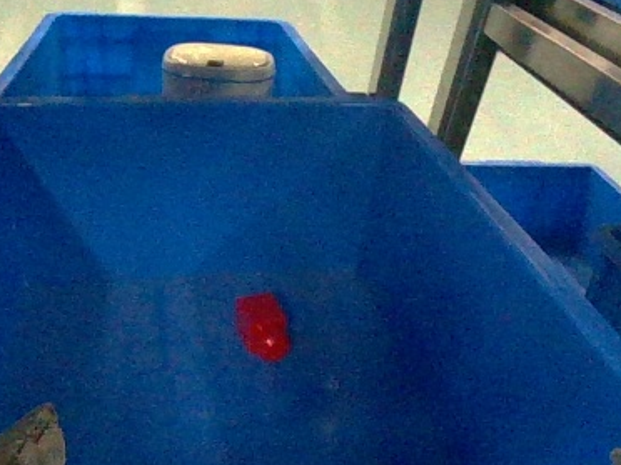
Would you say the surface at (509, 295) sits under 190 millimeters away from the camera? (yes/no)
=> no
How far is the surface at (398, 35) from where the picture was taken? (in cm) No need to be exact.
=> The depth is 99 centimeters.
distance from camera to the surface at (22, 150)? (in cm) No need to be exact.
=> Somewhere near 53 centimeters.
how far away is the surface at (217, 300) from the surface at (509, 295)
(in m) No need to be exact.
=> Close to 0.29 meters.
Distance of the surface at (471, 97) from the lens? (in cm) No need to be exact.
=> Around 100 centimeters.
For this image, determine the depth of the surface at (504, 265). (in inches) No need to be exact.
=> Looks like 16 inches.
